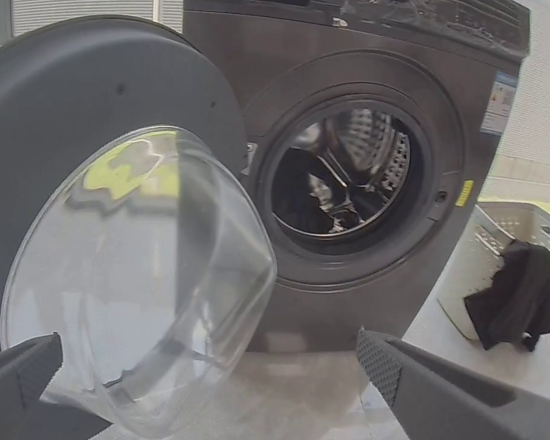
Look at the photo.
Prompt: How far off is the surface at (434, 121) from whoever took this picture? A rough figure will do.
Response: 50 centimeters.

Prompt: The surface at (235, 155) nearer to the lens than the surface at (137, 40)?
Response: No.

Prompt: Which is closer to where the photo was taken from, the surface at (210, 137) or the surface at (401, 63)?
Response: I'd say the surface at (210, 137).

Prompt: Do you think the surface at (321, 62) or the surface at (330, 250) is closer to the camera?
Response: The surface at (321, 62) is nearer.

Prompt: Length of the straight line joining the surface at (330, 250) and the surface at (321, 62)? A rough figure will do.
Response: Best guess: 36 centimeters.

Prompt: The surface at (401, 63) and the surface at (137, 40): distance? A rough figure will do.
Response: About 40 centimeters, straight-line.

